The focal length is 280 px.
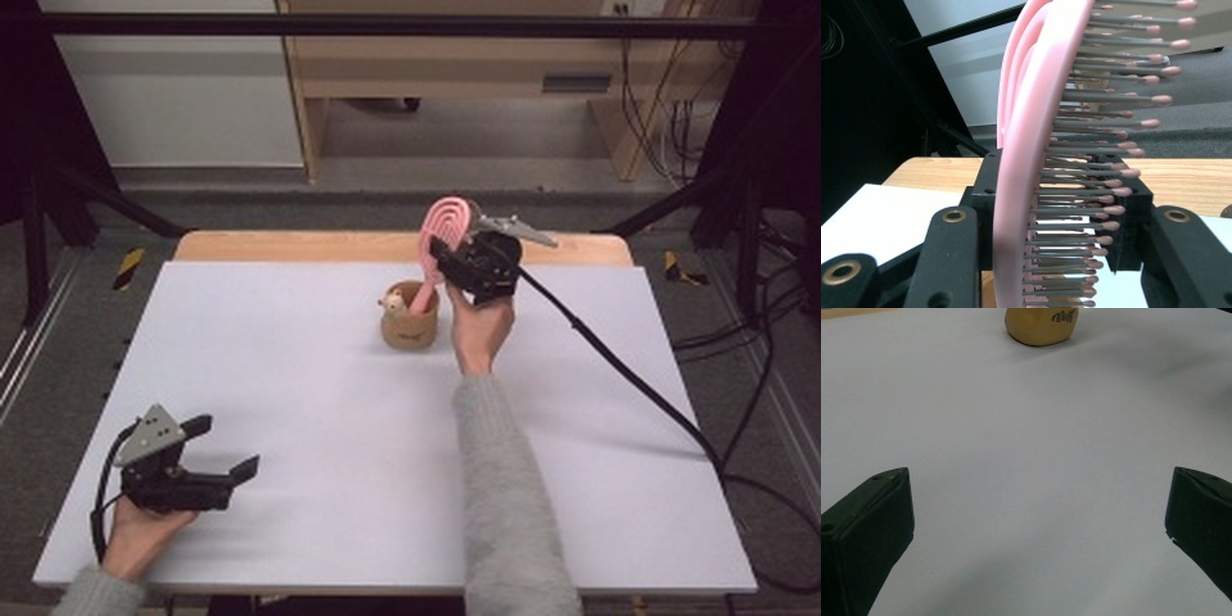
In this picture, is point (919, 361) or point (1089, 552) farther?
point (919, 361)

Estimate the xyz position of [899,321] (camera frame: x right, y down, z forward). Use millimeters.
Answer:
(-154, -171, 325)

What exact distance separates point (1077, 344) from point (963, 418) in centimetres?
19.7

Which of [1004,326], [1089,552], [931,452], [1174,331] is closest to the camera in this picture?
[1089,552]

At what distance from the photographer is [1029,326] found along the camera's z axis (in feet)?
0.990

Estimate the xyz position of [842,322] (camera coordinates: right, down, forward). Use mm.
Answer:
(-213, -161, 304)

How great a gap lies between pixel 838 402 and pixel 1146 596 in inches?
9.60

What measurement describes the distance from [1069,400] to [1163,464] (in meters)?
0.095

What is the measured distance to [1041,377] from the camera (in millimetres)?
273

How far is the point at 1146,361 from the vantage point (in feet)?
1.080

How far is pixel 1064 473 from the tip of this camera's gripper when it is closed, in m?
0.080

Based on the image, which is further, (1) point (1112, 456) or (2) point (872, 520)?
(1) point (1112, 456)

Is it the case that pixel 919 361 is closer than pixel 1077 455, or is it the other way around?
pixel 1077 455

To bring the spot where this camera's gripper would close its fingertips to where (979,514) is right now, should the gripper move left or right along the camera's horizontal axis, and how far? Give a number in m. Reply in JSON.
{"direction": "left", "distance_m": 0.030}

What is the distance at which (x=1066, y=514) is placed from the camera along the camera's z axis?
167mm

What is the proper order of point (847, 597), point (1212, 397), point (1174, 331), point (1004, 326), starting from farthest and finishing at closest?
point (1174, 331)
point (1004, 326)
point (1212, 397)
point (847, 597)

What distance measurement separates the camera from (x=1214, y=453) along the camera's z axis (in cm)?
22.7

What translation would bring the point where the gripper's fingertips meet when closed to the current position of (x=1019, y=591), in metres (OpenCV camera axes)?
(-0.006, 0.055, 0.018)

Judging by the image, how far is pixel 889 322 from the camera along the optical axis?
32.0cm

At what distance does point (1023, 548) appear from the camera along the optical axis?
14.6 cm

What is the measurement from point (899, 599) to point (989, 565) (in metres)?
0.043

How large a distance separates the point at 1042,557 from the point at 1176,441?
0.508 ft

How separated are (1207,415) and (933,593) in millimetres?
271

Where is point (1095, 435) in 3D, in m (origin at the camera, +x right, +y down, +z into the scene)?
(0.053, -0.021, 0.222)

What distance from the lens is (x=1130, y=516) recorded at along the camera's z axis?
6.78 inches

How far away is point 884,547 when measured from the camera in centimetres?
7.2

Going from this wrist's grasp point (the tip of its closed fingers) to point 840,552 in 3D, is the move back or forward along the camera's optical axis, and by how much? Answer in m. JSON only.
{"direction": "back", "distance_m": 0.057}
